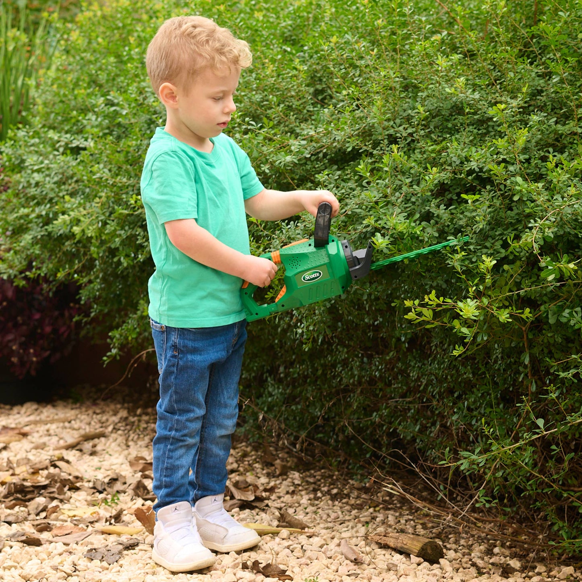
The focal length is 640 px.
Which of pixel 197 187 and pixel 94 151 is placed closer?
pixel 197 187

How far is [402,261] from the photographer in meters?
2.12

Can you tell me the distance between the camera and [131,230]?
9.52 feet

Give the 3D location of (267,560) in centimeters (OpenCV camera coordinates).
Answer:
(-8, 90, 216)

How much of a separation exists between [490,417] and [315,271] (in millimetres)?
751

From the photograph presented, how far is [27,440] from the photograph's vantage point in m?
3.43

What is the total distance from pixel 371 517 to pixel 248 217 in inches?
50.5

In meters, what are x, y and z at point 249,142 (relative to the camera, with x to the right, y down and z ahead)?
(-0.16, -0.58, 2.52)

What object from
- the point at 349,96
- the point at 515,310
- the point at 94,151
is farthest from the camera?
the point at 94,151

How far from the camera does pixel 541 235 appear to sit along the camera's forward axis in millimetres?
1760

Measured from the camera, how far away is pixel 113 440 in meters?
3.52

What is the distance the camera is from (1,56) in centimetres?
465

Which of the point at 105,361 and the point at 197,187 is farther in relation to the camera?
the point at 105,361

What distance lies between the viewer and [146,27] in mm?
3740

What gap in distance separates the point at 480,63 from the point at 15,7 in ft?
20.8

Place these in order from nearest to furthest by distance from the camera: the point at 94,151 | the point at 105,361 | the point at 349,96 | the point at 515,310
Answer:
the point at 515,310 → the point at 349,96 → the point at 94,151 → the point at 105,361

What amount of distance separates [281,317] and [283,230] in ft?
1.26

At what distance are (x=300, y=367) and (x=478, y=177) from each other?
1150 millimetres

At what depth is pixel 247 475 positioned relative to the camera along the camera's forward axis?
2.97 m

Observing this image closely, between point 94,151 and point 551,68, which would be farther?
point 94,151

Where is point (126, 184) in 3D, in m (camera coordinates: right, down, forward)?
(-0.74, -0.48, 2.91)

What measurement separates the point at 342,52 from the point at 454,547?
1916 millimetres

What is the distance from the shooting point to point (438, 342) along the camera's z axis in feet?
7.22
